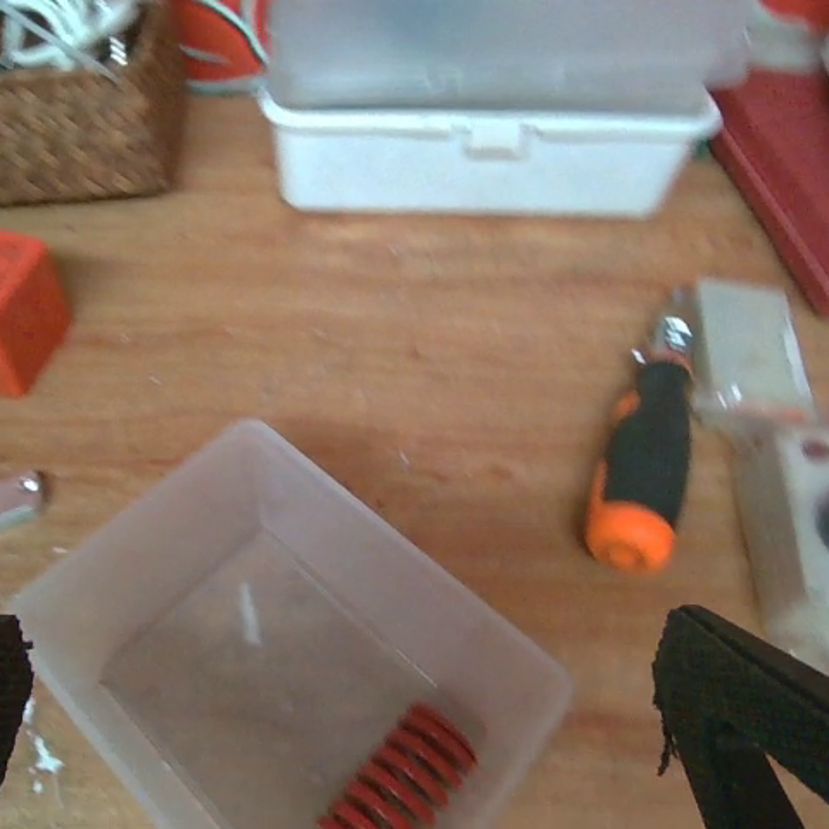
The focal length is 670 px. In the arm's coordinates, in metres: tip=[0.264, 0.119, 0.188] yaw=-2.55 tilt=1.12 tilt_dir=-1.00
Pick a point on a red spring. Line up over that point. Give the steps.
Red spring: pixel (396, 767)
Going straight down, the gripper lands at: (337, 799)
Offset right in the image ≈ 0.020 m
Offset up in the image ≈ 0.010 m
Image right, in the arm's axes = (cos(yaw), sin(yaw)) = (cos(-2.55), sin(-2.55)) = (-0.830, -0.558)
Image up, in the arm's axes = (-sin(yaw), cos(yaw)) = (0.558, -0.830)
Move = offset right × image right + offset up × image up = 0.020 × (-0.830, -0.558) + 0.010 × (0.558, -0.830) = (-0.011, -0.019) m
New position = tip + move = (0.264, 0.119) + (-0.011, -0.019) = (0.253, 0.100) m
Length of the move = √((-0.011)² + (-0.019)²) = 0.022 m
Already lined up (within 0.02 m)? 0.022 ≥ 0.02, so no
